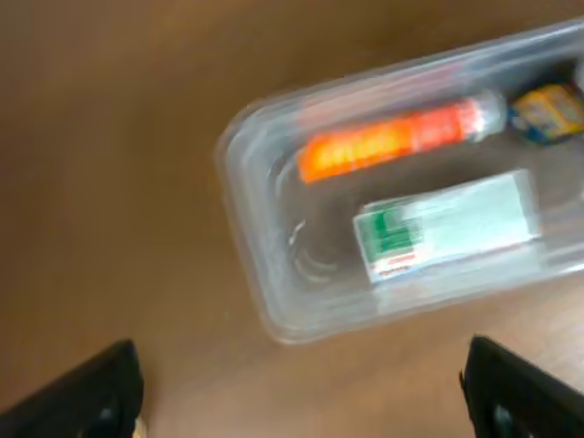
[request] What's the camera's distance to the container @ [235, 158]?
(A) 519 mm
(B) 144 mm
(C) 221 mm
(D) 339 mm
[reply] (D)
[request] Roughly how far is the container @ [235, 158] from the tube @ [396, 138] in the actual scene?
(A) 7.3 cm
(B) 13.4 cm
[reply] (B)
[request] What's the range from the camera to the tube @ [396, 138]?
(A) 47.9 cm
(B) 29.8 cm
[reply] (B)
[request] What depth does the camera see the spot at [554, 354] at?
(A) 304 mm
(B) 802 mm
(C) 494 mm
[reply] (A)
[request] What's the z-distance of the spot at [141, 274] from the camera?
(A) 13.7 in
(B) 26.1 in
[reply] (A)
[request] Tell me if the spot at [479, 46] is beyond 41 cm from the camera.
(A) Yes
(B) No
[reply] (B)
